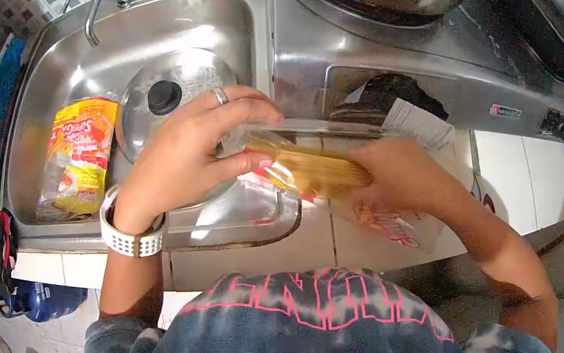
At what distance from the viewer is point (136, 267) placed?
197mm

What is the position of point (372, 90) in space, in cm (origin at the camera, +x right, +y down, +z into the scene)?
(10.2, -10.0, 28.3)

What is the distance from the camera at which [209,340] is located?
14.4 cm

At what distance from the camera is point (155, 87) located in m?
0.420

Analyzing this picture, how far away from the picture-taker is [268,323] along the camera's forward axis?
0.159 metres

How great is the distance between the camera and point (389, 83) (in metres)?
0.277

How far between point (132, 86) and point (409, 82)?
528mm

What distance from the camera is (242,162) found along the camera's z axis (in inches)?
7.70

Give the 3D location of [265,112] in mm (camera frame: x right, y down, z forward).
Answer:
(-12, -46, 189)

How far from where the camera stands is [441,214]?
0.686ft

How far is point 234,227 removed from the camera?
306 millimetres

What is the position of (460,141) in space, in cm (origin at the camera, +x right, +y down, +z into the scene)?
(27.0, -5.8, 33.8)

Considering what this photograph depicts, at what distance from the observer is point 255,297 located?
0.595 feet
